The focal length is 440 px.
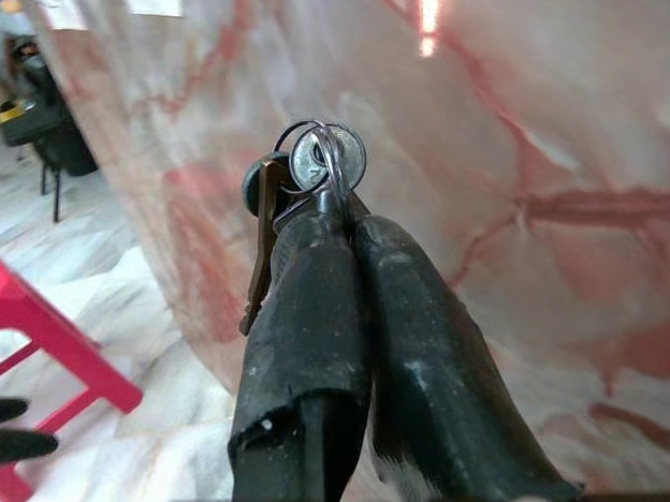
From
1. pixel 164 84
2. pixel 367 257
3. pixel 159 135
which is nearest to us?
pixel 367 257

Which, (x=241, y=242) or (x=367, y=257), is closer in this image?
(x=367, y=257)

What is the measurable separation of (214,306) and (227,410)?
0.667 meters

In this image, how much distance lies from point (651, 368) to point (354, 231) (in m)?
0.106

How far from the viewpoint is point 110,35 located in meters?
0.345

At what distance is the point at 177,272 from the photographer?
23.60 inches

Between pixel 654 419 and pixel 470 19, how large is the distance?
13.9cm

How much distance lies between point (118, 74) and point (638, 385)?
0.430 meters

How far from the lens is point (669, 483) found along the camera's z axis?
0.490 ft

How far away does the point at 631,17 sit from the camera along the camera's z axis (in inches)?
3.43

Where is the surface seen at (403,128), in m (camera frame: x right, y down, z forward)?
(0.024, -0.043, 0.149)

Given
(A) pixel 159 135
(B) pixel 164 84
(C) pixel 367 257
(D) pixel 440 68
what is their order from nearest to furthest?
(C) pixel 367 257 < (D) pixel 440 68 < (B) pixel 164 84 < (A) pixel 159 135

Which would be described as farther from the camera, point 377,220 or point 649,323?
point 649,323

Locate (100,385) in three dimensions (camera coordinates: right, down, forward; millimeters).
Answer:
(-554, 317, 1010)

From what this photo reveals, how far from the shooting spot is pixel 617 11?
88 millimetres

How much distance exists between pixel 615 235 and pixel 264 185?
0.301ft

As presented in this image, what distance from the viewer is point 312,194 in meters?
0.108

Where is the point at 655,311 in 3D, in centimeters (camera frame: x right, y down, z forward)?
(8.7, 1.6, 11.5)

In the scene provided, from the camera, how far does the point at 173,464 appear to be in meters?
0.986

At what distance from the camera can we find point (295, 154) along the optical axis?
0.110 metres

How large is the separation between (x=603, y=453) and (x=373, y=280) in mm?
152

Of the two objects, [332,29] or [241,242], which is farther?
[241,242]

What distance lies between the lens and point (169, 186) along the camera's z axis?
1.390ft
